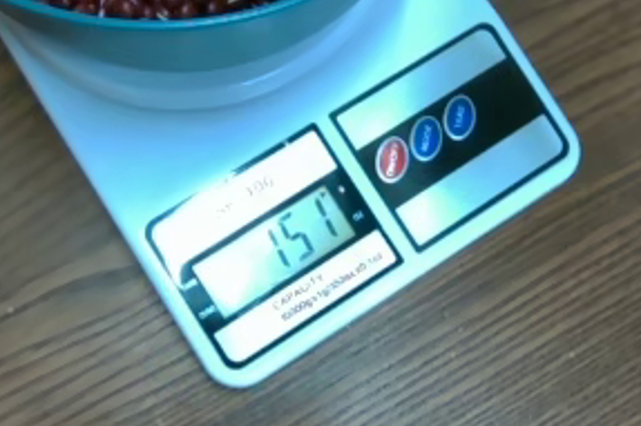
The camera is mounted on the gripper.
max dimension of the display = 5.1 centimetres
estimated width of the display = 2.1 centimetres
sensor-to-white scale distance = 24.4 centimetres
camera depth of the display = 24.2 centimetres
